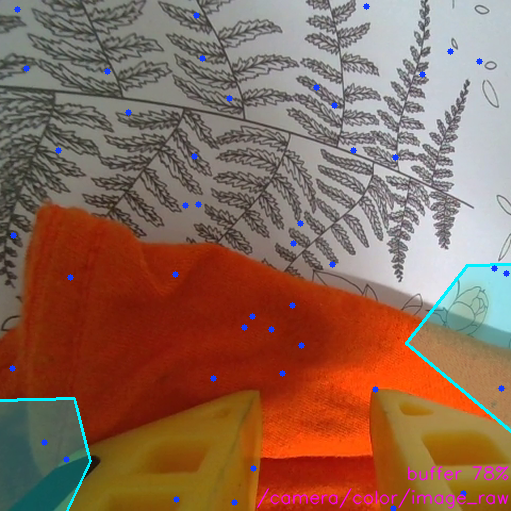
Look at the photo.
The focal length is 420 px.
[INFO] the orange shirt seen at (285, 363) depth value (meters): 0.096
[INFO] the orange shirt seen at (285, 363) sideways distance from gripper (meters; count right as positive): -0.007
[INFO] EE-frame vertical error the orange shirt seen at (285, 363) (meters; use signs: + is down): -0.007
